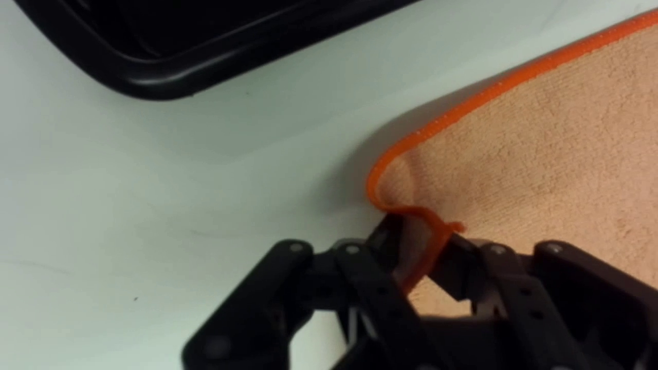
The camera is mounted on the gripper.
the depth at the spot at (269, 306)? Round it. Its depth is about 10 centimetres.
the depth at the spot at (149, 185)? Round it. Its depth is about 18 centimetres.
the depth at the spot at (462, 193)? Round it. Its depth is about 18 centimetres.
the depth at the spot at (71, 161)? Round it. Its depth is about 17 centimetres.
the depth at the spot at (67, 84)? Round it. Its depth is about 16 centimetres.
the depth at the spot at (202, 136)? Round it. Its depth is about 17 centimetres.
